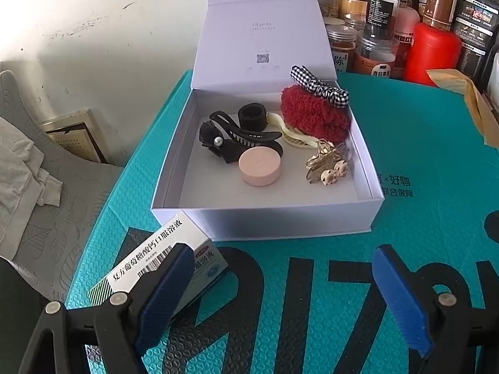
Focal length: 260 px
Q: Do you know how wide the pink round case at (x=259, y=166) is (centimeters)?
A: Approximately 5.1 cm.
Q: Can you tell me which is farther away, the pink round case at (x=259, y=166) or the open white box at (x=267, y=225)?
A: The pink round case, by depth.
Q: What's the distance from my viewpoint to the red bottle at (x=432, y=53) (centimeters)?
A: Approximately 38.8 cm.
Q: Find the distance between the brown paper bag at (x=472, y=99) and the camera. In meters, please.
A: Around 0.337 m.
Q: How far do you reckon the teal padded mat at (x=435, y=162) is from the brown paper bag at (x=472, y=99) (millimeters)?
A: About 139 mm.
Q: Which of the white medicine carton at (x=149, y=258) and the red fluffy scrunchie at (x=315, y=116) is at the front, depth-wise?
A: The white medicine carton.
